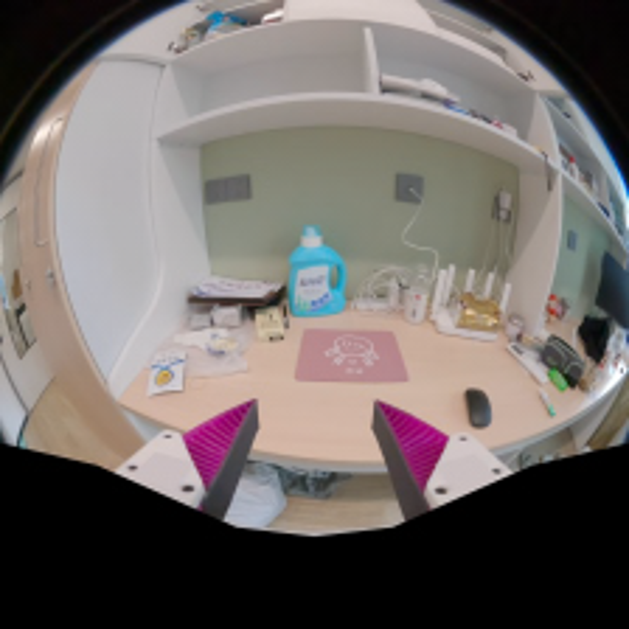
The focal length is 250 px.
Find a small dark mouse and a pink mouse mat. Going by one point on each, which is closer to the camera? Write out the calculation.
Small dark mouse: pixel (478, 408), depth ≈ 39.6 cm
Pink mouse mat: pixel (352, 355), depth ≈ 60.7 cm
Compare the depths: 39.6 < 60.7
Closer to the camera: small dark mouse
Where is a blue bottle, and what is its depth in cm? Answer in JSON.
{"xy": [318, 273], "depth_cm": 71.1}
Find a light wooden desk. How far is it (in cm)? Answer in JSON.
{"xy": [324, 416], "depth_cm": 44.5}
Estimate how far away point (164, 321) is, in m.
0.629
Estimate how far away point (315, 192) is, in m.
0.708
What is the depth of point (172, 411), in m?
0.430
